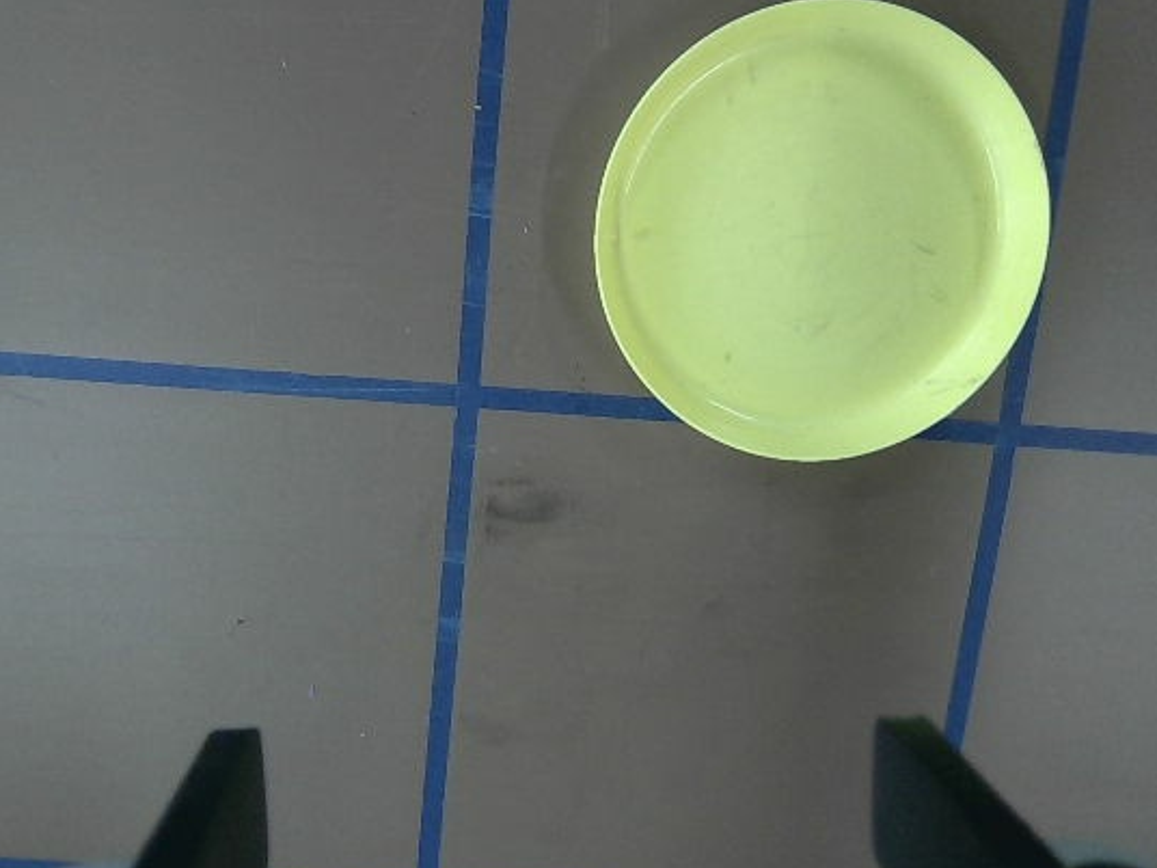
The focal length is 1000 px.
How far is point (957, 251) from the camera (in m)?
0.418
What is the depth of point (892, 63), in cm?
40.1
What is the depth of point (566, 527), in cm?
44.0
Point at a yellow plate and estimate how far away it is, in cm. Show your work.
Pixel: (823, 201)
Opposite edges: (596, 228), (1047, 228)
Apparent size = 1047 - 596 = 451 px
Physical size ~ 18.5 cm
Depth = focal length * physical size / apparent size = 1000 * 18.5 / 451 = 41.0 cm
